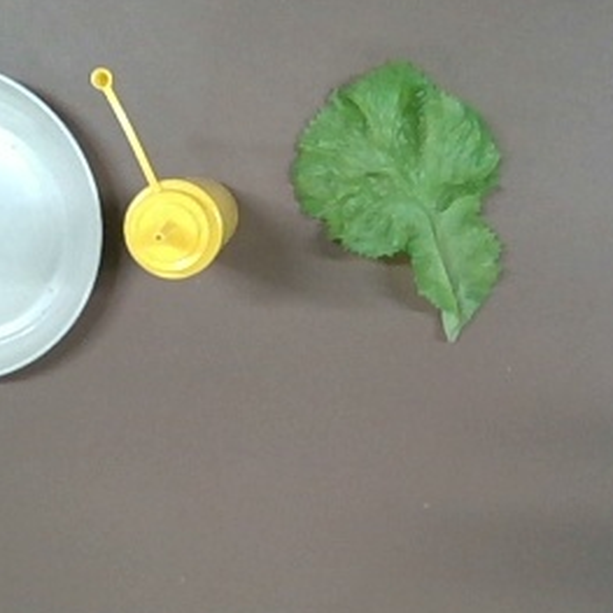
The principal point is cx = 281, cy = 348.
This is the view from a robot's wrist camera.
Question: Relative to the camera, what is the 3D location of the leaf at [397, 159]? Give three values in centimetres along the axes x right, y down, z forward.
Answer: 7.1, -11.5, 54.7

